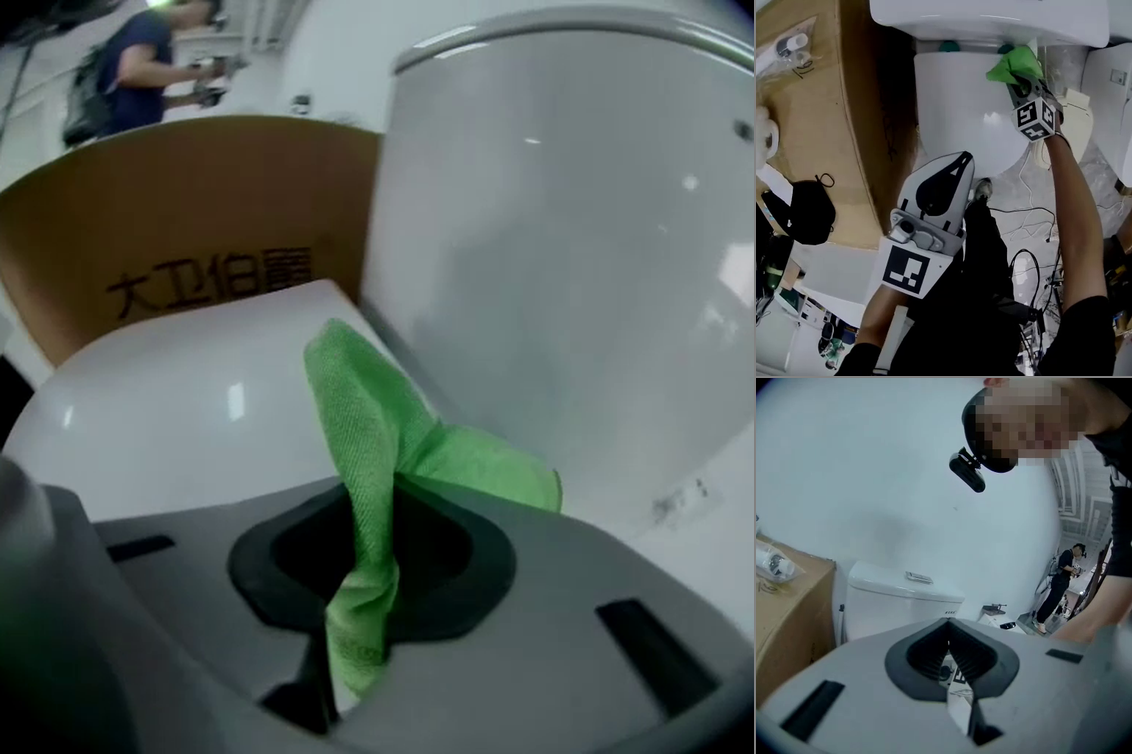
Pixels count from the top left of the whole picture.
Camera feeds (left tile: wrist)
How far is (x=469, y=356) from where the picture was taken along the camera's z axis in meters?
0.160

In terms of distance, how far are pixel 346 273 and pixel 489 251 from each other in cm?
30.2

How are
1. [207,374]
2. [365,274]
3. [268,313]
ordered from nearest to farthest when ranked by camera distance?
[207,374] < [268,313] < [365,274]

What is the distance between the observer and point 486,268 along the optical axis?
0.127 metres

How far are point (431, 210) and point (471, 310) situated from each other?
0.091 meters

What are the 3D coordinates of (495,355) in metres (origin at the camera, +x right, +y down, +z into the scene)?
(0.080, -0.014, 0.138)

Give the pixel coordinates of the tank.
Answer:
(603, 251)

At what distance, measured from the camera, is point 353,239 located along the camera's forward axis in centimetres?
33.5

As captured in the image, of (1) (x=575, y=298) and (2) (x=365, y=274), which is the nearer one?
(1) (x=575, y=298)

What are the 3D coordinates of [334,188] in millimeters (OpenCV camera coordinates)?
(-66, -277, 265)

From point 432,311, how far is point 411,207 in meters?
0.098

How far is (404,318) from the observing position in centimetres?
22.2

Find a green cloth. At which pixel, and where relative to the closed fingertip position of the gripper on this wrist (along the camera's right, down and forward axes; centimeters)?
(374, 443), offset (0.3, -2.0, -1.2)

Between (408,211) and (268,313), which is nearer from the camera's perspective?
(408,211)

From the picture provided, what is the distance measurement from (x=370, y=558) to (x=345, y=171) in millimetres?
420

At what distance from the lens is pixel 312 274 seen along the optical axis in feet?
1.140

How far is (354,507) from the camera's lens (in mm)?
92

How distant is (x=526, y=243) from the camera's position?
0.098m

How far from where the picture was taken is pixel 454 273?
152mm
